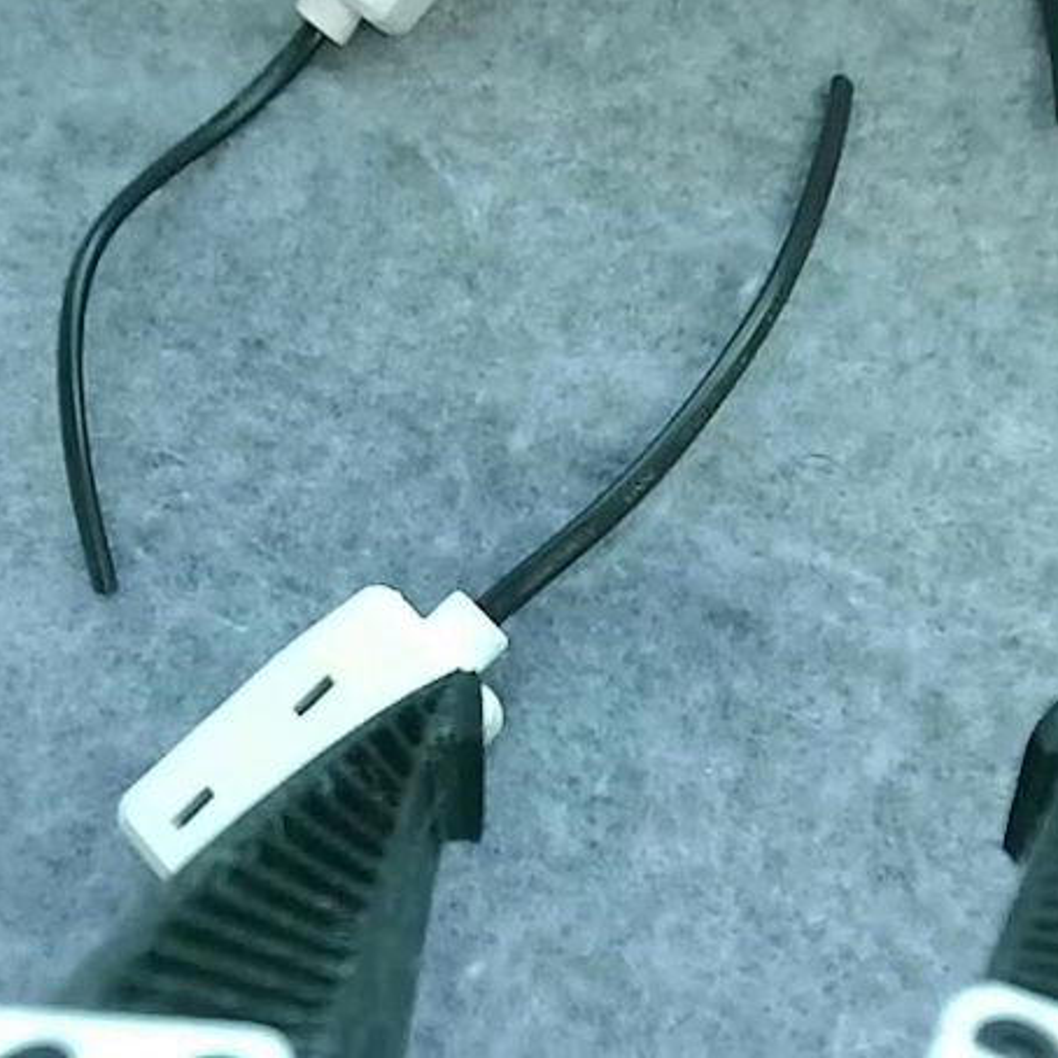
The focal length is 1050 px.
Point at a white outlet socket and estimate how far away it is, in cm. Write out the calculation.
Location: (299, 730)
Edge pixels: (122, 829), (469, 598)
Size in pixels = sqrt((469 - 122)^2 + (829 - 598)^2) = 417 px
Actual size: about 5.8 cm
Depth = focal length * actual size / size in pixels = 1050 * 5.8 / 417 = 14.6 cm
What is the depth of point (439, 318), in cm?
19.3
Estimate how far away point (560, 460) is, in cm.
18.1
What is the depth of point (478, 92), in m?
0.210
